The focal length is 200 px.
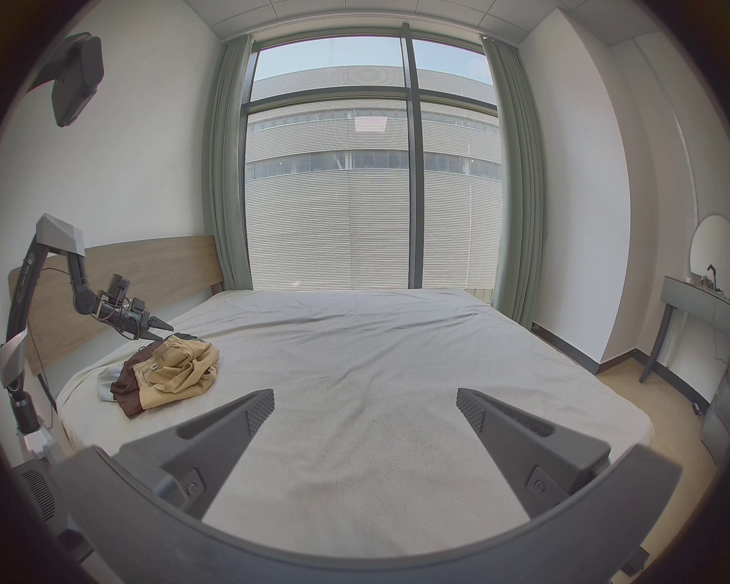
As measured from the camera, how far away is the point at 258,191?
1407 mm

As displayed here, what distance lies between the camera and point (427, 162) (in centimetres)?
130.0

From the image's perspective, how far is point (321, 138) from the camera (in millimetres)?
1320

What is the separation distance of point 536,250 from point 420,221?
1.01 metres

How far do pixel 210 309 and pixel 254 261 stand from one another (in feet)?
1.99

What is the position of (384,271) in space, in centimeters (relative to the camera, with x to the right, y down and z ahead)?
(16.6, -17.0, 161.5)

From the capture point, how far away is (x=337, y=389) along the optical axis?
49.0 centimetres

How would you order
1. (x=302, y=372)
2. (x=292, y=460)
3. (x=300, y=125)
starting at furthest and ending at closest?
(x=300, y=125), (x=302, y=372), (x=292, y=460)

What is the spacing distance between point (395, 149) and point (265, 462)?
1.87 metres

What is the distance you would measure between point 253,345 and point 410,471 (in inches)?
26.45

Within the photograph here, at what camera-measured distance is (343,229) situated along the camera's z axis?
4.978 ft

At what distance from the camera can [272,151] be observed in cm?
132.8

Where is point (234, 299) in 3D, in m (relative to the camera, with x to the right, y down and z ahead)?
(-0.927, 0.053, 1.249)

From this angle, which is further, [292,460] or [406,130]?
[406,130]

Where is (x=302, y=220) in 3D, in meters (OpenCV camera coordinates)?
(-0.497, -0.574, 1.484)

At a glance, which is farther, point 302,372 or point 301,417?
point 302,372

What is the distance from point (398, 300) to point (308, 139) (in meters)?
1.44

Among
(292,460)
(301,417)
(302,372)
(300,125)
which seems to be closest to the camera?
(292,460)

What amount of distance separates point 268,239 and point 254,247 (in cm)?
14.7

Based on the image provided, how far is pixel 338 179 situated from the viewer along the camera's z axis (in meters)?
1.41

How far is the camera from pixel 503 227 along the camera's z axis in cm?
131.8

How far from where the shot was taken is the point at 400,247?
1.57 m

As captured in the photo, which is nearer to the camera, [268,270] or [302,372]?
[302,372]
